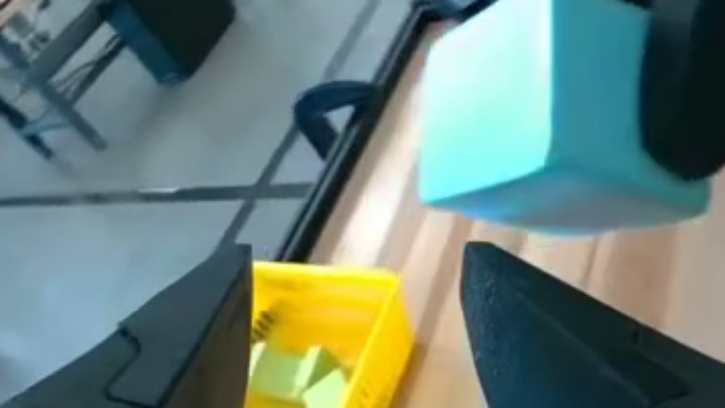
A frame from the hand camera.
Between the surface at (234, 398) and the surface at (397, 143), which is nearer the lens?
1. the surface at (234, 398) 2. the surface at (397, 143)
1
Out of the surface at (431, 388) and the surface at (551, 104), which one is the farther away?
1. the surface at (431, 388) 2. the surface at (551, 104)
1
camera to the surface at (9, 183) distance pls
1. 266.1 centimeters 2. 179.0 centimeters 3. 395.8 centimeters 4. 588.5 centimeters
3
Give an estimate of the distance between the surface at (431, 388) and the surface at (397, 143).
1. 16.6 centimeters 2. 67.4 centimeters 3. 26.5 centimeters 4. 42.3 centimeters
3
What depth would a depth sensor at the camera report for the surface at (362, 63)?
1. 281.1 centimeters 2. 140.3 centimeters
1
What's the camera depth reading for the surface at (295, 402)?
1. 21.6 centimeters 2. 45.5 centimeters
2
